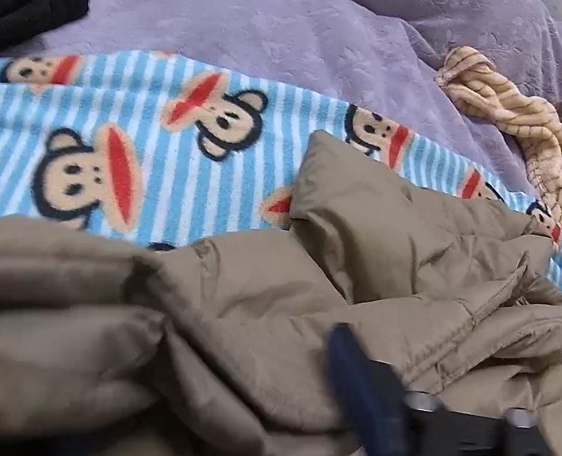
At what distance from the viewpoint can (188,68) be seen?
0.265m

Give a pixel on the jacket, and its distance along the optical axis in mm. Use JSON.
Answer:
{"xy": [339, 291], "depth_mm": 192}

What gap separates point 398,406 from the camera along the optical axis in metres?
0.076

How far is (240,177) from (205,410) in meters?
0.179

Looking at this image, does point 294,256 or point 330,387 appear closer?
point 330,387

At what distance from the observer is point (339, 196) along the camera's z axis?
19.8 centimetres

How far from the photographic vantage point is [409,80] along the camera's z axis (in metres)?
0.439

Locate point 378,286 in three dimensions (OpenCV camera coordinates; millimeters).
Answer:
(52, 30, 188)

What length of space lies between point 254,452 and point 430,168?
0.316 metres

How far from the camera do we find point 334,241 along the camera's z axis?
19.2cm

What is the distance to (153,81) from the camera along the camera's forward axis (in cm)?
24.8

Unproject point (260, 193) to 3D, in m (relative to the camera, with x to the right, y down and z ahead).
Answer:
(-0.013, -0.023, 0.244)

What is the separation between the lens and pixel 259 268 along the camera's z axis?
17.6 centimetres

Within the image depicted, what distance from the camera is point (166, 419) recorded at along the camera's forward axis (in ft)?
0.327

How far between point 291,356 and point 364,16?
1.914 feet

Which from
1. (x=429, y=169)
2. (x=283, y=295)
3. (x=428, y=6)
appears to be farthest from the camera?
(x=428, y=6)

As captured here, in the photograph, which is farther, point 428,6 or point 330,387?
point 428,6

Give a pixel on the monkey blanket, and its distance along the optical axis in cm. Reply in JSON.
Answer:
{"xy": [79, 125], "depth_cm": 21.1}

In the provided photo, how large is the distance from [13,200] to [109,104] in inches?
3.79
